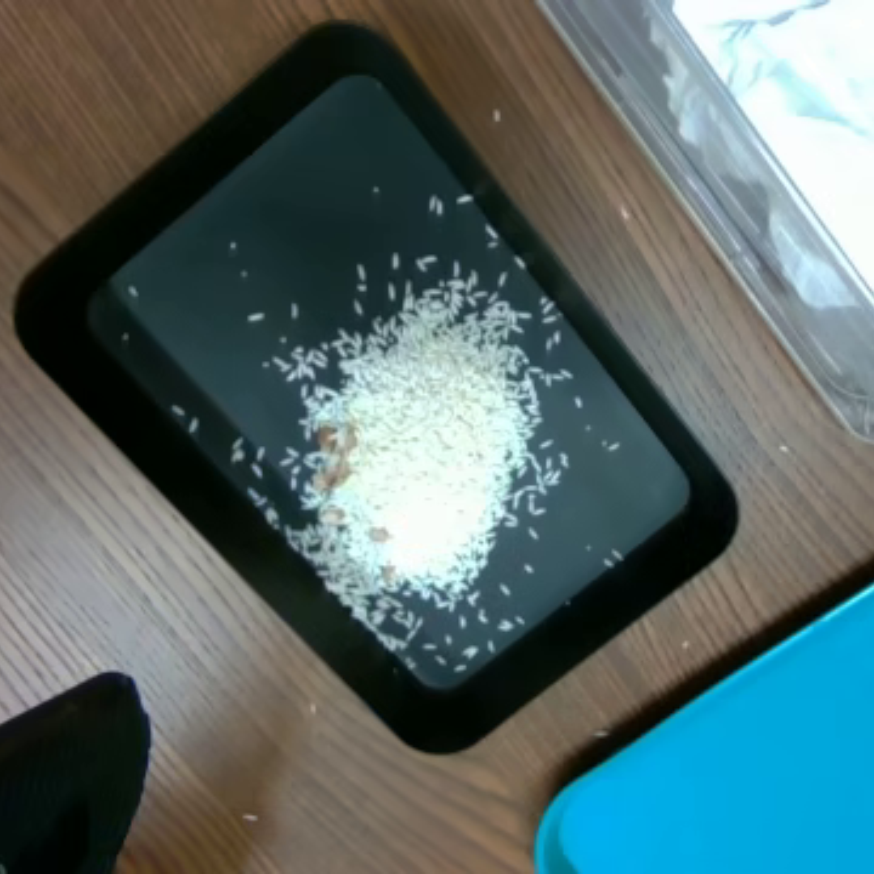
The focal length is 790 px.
sideways offset the black tray at column 285, row 202 vs gripper
[cm] -> 10.6 cm left.
Forward distance along the tool axis, fingertips to the black tray at column 285, row 202? [cm] -> Approx. 28.2 cm.
